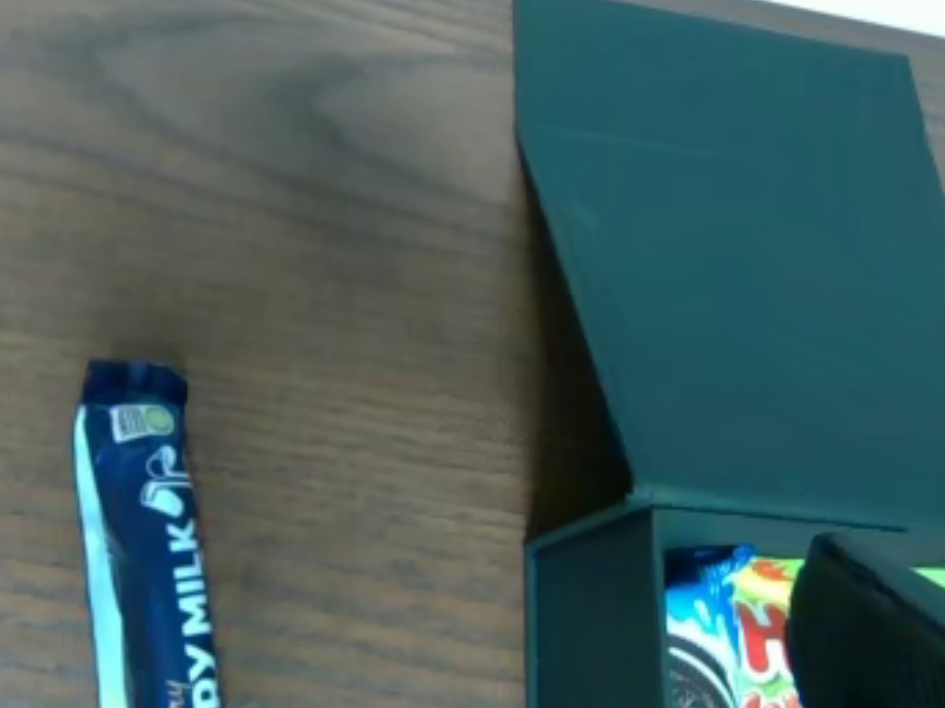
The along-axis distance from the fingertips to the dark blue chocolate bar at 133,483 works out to 12.8 centimeters.
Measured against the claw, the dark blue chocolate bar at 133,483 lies left.
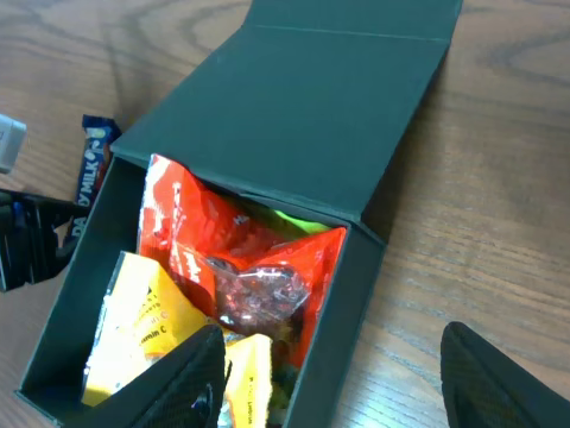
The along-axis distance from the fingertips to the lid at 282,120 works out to 19.9 centimeters.
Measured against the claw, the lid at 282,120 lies left.
